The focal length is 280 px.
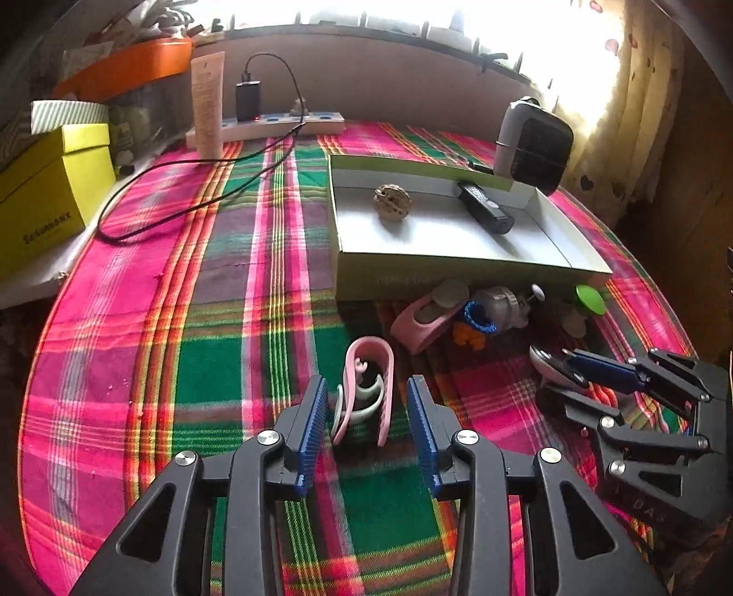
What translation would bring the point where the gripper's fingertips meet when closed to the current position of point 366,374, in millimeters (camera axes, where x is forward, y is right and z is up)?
(1, 0, 5)

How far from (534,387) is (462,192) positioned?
0.642 ft

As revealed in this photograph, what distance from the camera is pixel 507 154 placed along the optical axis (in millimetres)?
303

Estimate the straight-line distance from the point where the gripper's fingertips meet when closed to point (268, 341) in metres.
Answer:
0.055

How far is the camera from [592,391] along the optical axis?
5.63 inches

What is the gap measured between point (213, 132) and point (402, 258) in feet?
0.979

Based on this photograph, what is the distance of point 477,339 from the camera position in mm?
151

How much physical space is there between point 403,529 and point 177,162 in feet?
1.352

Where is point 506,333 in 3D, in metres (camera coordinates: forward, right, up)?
(0.166, 0.090, -0.014)

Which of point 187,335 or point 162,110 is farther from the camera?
point 162,110

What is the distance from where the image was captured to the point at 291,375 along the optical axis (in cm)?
13.1

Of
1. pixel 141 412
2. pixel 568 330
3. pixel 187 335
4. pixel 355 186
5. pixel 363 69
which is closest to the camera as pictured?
pixel 141 412

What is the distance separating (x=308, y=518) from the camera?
0.297ft

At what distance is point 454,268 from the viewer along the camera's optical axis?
0.153 meters

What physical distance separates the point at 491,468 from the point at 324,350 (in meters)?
0.100

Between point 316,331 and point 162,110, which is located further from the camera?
point 162,110

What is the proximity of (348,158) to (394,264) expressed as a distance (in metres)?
0.145

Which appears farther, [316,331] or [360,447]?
[316,331]

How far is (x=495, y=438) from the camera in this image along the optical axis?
12.1cm

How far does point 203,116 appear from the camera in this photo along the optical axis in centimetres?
23.3

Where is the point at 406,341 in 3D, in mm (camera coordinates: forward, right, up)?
(137, 19, -15)

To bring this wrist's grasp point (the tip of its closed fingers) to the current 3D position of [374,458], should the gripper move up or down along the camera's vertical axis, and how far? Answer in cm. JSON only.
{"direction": "down", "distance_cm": 2.9}

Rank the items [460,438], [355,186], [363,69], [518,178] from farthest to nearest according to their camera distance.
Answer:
[363,69]
[518,178]
[355,186]
[460,438]

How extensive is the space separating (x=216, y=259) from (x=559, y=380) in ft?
0.737

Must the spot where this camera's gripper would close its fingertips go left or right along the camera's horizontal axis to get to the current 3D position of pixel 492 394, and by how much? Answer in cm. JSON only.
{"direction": "right", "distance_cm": 6.8}

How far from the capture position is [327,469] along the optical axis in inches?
4.15

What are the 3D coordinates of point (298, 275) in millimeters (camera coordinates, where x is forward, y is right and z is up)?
(172, -43, 23)
